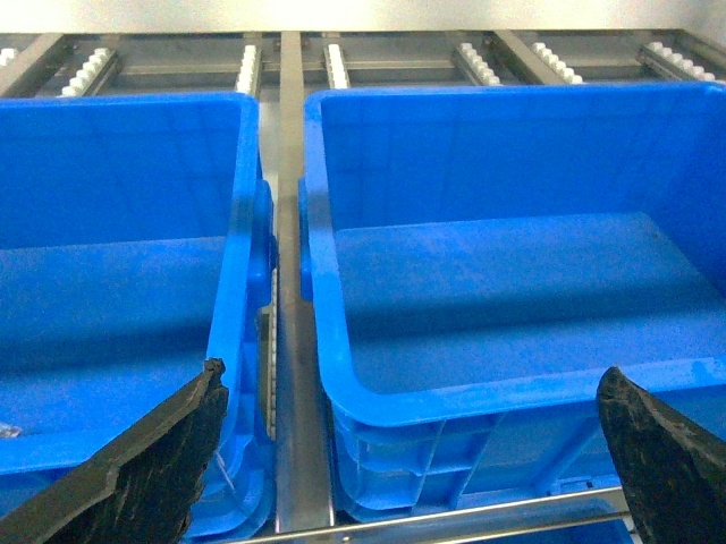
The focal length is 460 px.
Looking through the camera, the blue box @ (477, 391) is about 20.0 cm away.
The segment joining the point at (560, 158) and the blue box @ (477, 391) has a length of 37.7 cm.
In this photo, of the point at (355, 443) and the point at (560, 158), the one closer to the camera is the point at (355, 443).
